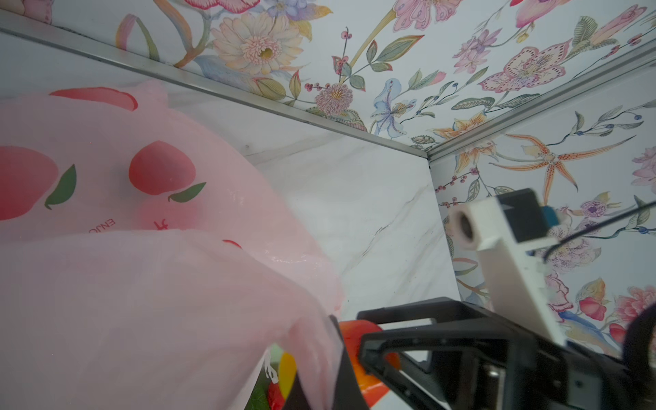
Query: From the camera, how far is point (571, 384)?
Result: 4.1 inches
Query: Point (259, 384) — depth?
Result: 11.2 inches
Query: ok so point (295, 54) and point (504, 386), which one is further away from the camera in this shot
Result: point (295, 54)
Query: At what distance from the camera does point (479, 371) appear?
Result: 4.9 inches
Query: Checking: how far is point (373, 369) from my camera right now?
Result: 5.3 inches
